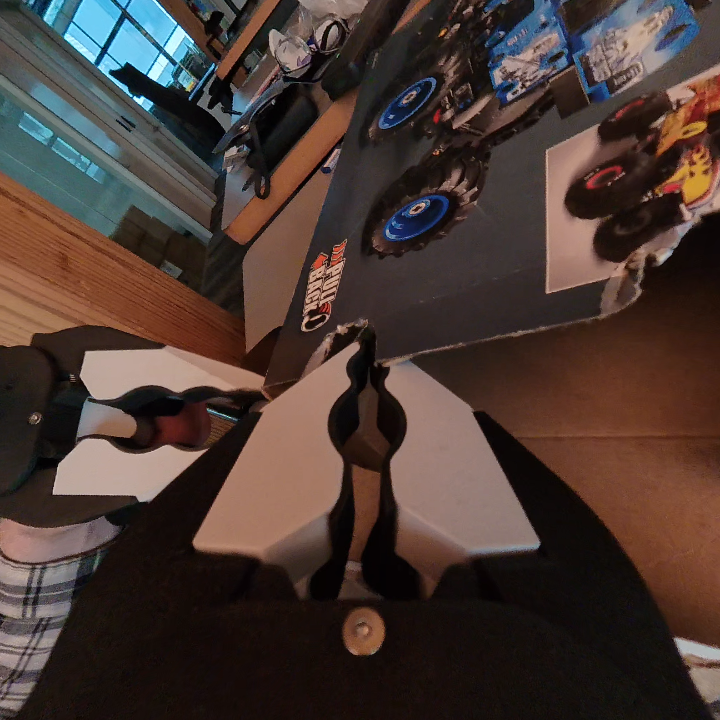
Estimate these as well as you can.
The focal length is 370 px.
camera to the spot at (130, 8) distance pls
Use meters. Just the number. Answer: 4.843
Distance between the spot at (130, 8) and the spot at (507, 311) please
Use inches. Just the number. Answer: 276.8
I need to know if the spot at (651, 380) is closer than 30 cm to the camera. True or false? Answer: True.
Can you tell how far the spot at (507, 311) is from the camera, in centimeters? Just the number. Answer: 9.2
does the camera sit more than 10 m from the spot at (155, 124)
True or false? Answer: False.
